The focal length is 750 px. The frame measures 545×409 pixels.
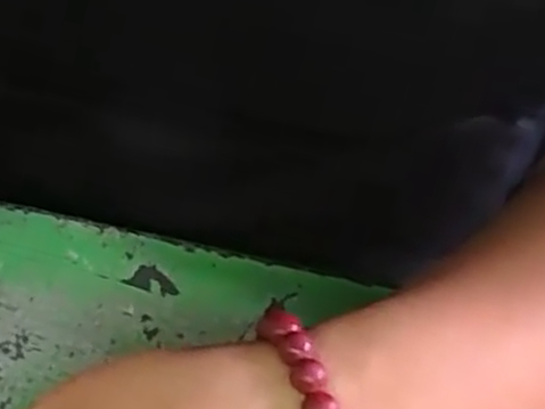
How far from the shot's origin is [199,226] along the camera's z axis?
0.32m

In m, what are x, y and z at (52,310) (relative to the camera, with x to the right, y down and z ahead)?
(-0.078, 0.038, 0.256)

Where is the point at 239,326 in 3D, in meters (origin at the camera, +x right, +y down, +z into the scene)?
(-0.013, 0.043, 0.268)

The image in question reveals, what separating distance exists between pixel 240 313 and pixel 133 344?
0.04m

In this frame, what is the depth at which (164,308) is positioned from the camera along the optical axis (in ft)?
0.87

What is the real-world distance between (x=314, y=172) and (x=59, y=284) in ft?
0.37

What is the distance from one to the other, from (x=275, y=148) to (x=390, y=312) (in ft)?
0.44

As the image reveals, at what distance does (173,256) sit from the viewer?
274 mm

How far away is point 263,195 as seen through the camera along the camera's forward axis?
0.32 meters

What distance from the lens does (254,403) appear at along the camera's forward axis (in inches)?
6.89

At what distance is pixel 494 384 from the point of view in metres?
0.20

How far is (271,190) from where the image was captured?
1.046 ft

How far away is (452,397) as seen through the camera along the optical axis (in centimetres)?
19.1

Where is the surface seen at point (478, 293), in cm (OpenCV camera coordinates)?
(4.8, 2.2, 20.2)

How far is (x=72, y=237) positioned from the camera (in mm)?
269
